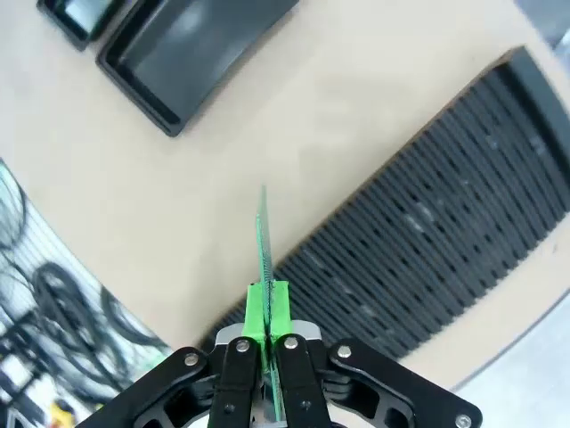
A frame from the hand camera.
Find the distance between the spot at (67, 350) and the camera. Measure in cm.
63cm
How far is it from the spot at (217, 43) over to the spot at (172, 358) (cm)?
28cm
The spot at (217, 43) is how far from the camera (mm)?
275mm
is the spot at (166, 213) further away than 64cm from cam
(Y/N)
N
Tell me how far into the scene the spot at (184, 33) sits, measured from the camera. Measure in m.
0.28m
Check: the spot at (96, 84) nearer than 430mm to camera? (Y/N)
Y
